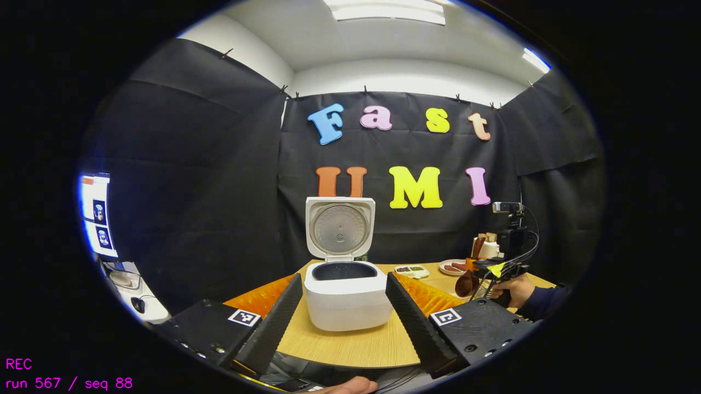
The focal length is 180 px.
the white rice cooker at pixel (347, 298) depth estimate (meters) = 0.313
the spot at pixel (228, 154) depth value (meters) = 0.730
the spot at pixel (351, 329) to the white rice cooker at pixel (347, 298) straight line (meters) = 0.144
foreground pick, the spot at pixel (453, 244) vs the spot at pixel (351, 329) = spot at pixel (351, 329)
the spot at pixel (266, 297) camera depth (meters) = 0.092
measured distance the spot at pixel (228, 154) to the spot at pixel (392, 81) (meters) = 1.552
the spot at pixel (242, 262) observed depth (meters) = 0.785
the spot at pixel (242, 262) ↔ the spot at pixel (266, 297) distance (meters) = 0.940
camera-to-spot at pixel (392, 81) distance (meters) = 1.268
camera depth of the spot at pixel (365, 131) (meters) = 1.135
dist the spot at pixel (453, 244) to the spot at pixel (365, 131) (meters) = 1.080
